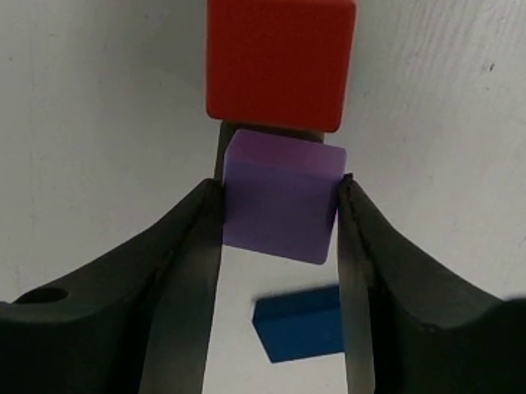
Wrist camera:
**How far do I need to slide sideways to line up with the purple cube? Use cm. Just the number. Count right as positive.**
0.1

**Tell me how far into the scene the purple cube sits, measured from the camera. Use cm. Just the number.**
14.4

